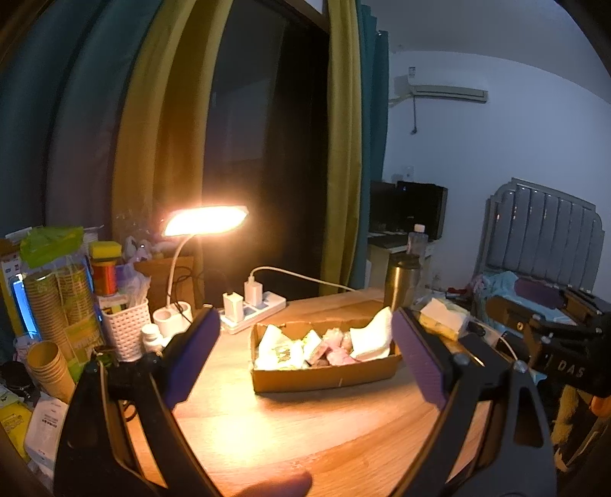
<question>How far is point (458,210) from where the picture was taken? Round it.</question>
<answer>70 inches</answer>
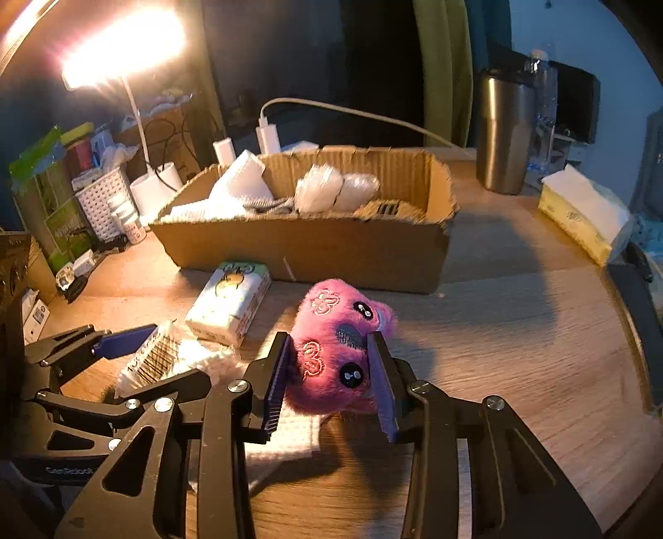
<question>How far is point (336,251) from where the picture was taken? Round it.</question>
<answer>6 inches</answer>
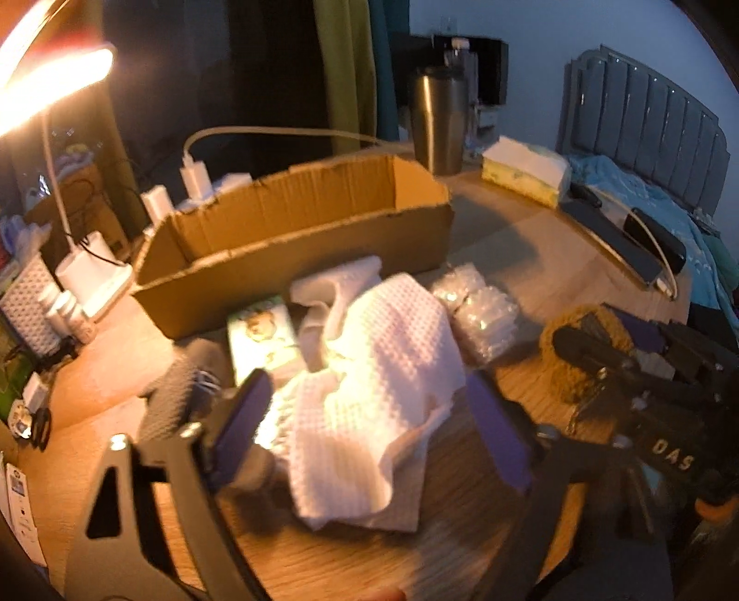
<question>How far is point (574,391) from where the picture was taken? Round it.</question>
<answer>5 inches</answer>
